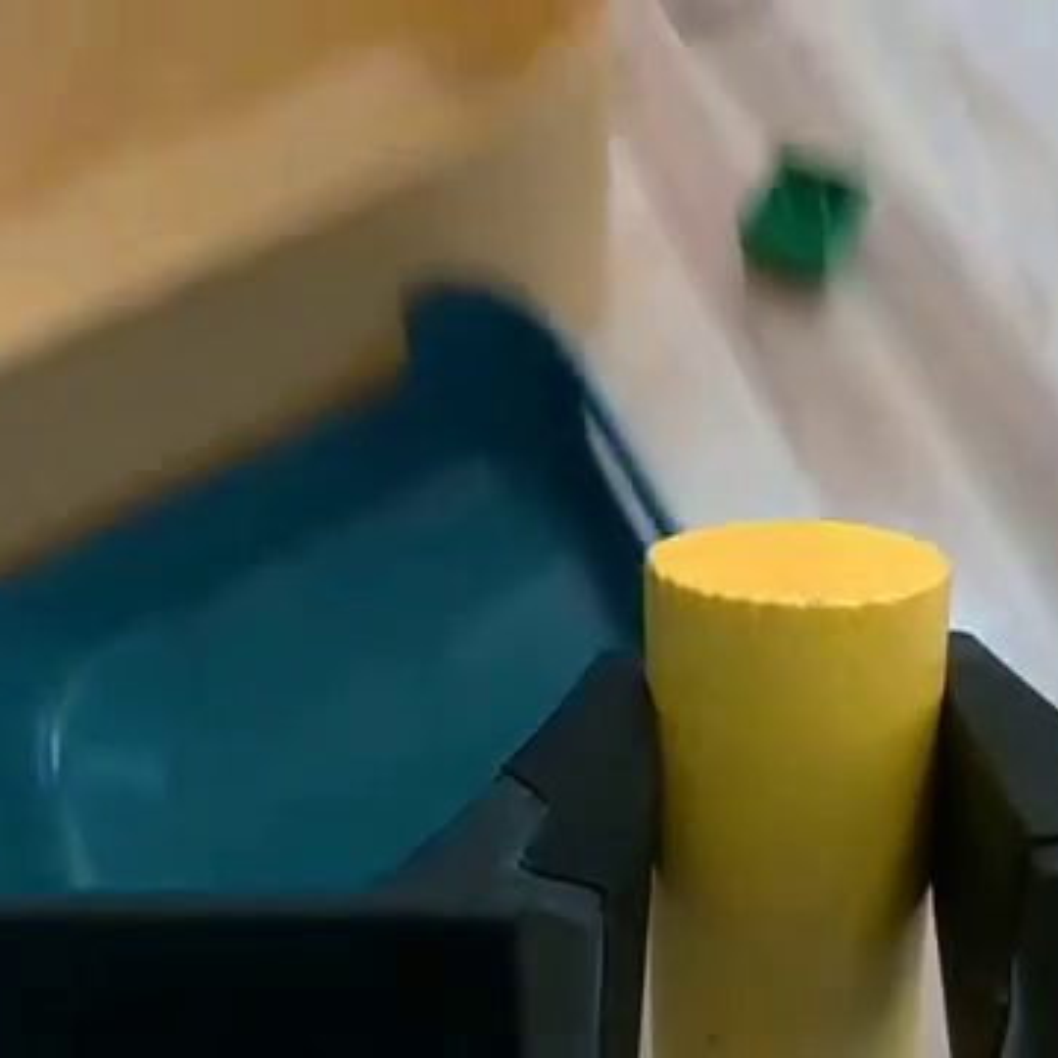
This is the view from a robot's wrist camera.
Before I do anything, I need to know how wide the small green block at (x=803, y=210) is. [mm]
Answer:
roughly 34 mm
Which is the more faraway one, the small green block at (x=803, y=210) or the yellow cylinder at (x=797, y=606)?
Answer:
That's the small green block.
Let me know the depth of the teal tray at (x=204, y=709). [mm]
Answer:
The camera is 280 mm from the teal tray at (x=204, y=709).
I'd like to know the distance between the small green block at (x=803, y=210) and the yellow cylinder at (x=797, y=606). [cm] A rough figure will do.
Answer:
Around 26 cm, point to point.
